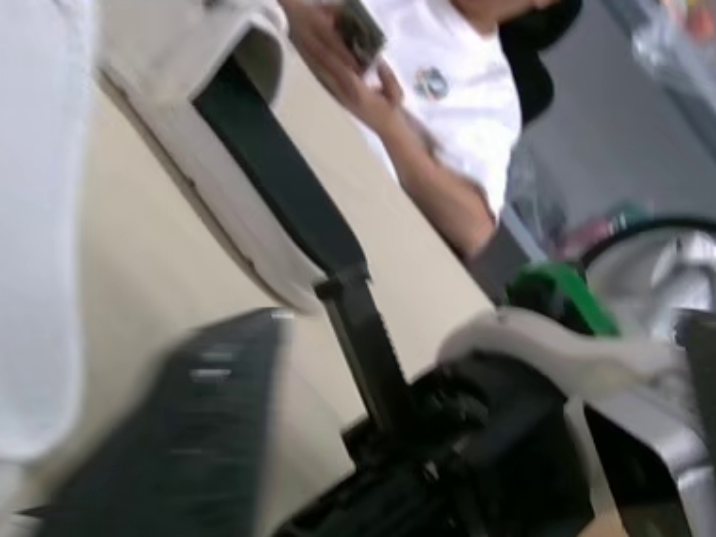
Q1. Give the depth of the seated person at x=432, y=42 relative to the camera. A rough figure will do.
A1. 45 in

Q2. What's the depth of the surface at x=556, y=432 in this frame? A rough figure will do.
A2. 7 in

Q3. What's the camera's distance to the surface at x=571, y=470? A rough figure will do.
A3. 7 in

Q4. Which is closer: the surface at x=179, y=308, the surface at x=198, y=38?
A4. the surface at x=179, y=308

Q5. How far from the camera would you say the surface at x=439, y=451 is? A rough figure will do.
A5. 7 in

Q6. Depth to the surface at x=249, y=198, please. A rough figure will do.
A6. 13 in

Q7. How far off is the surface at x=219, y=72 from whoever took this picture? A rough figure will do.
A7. 15 in

